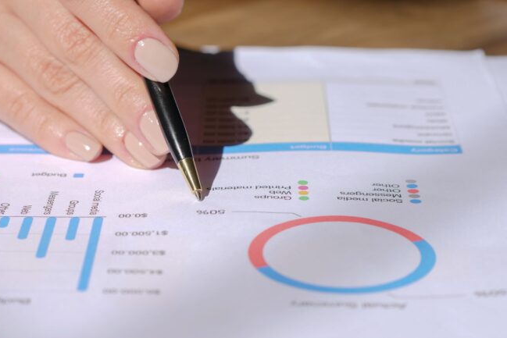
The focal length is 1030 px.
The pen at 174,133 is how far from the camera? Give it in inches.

14.9 in

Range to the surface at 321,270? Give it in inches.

13.4 in

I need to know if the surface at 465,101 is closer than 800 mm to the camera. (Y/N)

Y

